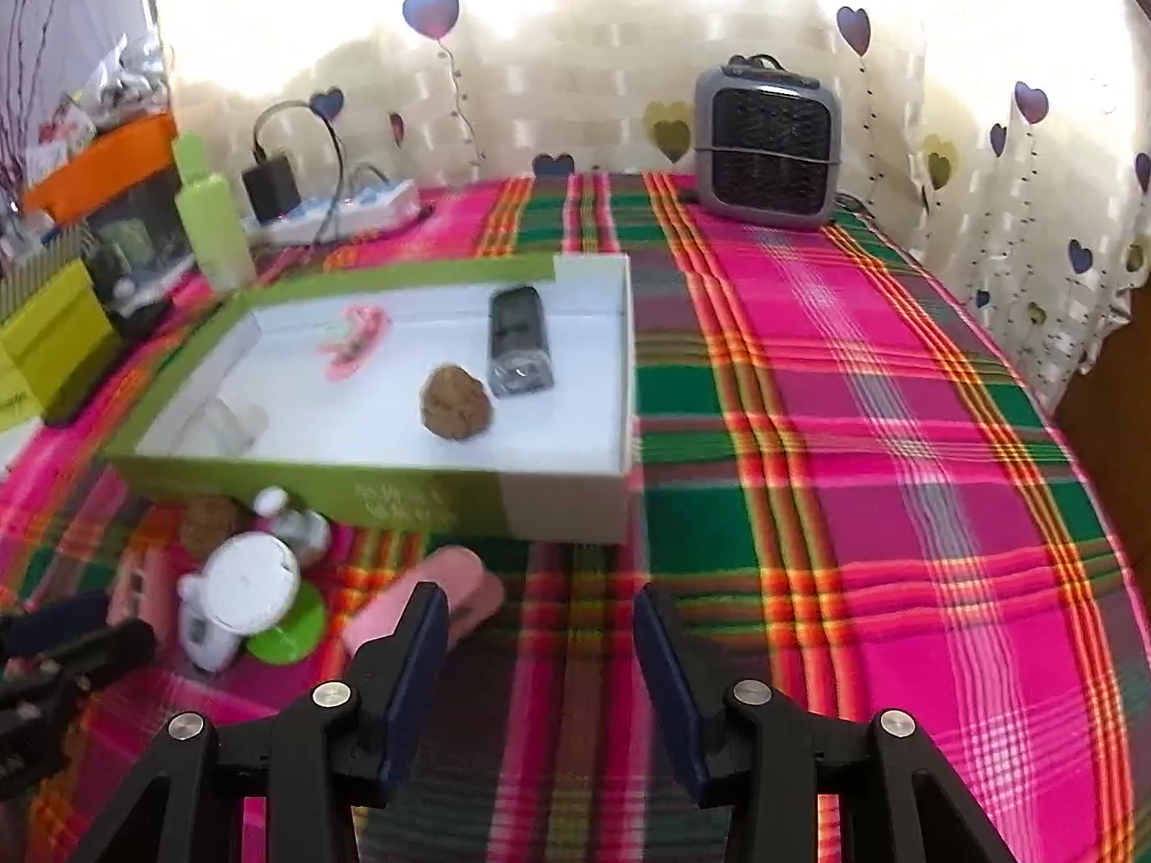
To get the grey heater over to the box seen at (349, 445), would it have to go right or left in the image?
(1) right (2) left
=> 2
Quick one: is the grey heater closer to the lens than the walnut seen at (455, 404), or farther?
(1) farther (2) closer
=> 1
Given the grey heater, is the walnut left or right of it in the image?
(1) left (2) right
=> 1
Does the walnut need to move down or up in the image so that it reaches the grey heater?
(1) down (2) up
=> 2
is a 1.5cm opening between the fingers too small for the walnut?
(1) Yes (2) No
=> 1
